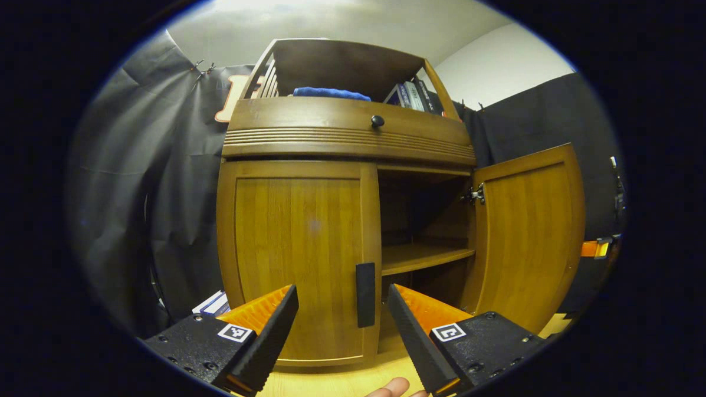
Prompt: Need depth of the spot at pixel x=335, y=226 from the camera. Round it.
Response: Looks like 0.29 m.

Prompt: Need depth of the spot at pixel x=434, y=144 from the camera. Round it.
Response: Looks like 0.36 m.

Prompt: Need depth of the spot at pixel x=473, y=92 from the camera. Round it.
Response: Looks like 1.12 m.

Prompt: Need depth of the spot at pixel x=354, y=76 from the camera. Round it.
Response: Looks like 0.62 m.

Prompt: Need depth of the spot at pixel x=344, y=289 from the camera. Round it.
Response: Looks like 0.28 m.

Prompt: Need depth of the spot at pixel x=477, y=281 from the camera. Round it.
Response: Looks like 0.35 m.

